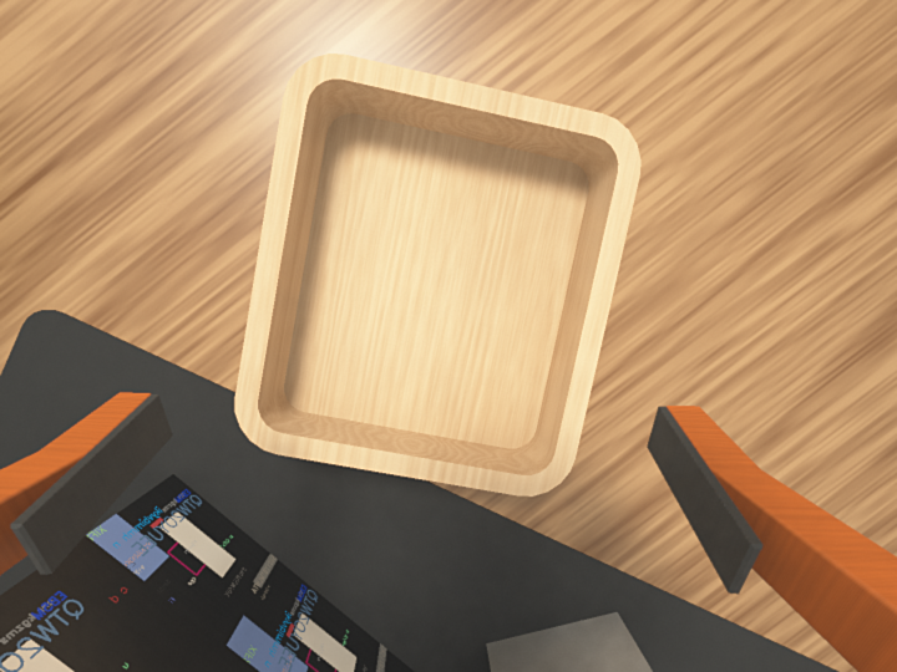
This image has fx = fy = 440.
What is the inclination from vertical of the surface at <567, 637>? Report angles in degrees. 0
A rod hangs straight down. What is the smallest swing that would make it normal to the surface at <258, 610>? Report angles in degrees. 90
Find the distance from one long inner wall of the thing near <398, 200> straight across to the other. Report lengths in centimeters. 11.3
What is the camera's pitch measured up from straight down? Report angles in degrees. 6
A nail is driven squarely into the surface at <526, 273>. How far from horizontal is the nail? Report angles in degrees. 90
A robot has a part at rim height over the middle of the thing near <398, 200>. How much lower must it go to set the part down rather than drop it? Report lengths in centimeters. 3.0
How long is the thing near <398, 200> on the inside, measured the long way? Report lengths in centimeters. 12.8
